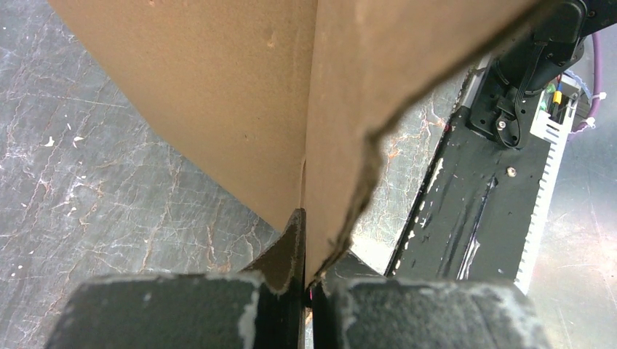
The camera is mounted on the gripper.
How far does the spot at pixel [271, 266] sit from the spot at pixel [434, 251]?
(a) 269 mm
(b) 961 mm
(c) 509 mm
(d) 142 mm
a
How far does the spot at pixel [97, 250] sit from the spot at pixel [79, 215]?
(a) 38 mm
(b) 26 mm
a
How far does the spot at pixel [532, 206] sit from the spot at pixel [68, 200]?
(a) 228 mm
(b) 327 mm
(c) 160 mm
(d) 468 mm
d
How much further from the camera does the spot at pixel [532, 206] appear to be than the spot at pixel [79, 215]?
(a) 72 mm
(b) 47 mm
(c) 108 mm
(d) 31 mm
b
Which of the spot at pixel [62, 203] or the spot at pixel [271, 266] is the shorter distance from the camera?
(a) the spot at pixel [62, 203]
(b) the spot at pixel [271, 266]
b
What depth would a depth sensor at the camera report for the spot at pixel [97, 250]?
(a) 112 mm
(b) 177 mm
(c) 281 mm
c
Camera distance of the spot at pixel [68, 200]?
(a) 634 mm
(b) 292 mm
b
